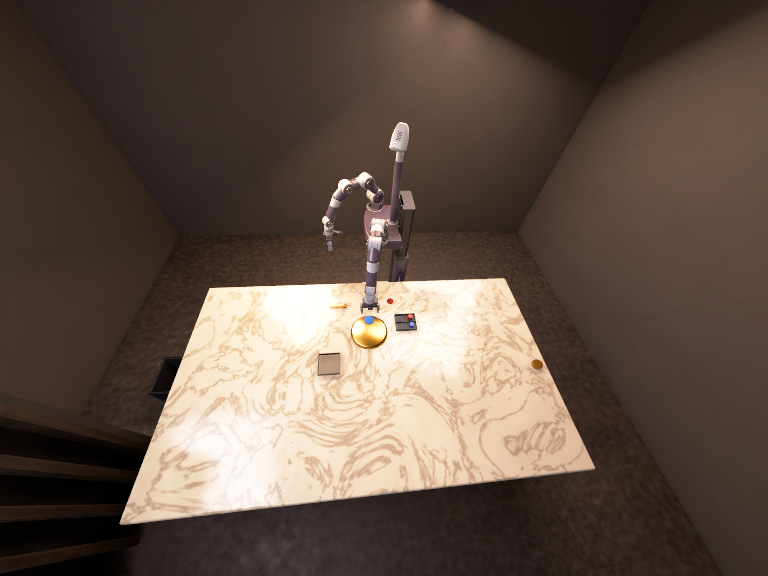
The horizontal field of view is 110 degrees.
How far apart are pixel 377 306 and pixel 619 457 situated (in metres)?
2.37

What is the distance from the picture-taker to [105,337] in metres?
2.37

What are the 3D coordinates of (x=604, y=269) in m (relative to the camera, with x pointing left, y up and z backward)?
(-2.100, 0.176, -2.571)

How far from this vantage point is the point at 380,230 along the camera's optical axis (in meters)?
1.57

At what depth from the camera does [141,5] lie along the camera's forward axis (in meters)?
1.88

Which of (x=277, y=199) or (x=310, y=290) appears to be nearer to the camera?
(x=310, y=290)

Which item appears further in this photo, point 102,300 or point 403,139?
point 102,300

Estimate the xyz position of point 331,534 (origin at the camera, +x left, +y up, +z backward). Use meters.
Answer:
(0.350, -1.642, -1.798)

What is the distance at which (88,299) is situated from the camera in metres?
2.23

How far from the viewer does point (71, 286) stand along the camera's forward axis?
82.72 inches

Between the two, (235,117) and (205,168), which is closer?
(235,117)

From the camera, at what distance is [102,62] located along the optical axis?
6.856 feet

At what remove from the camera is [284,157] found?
2782 mm

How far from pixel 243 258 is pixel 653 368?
4.14 metres

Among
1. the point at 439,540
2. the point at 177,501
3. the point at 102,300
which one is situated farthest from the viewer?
the point at 102,300

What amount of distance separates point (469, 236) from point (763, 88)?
2.47m

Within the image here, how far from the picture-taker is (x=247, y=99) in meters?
2.36

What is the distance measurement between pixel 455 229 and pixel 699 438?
2917mm

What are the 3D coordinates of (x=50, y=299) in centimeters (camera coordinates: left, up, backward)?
(241.3, -8.3, -195.3)

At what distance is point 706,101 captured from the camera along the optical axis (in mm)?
1796

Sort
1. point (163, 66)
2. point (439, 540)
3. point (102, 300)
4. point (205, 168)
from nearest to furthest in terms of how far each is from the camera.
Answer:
point (439, 540) < point (163, 66) < point (102, 300) < point (205, 168)

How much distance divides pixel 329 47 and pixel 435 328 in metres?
2.36

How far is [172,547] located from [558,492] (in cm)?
266.8
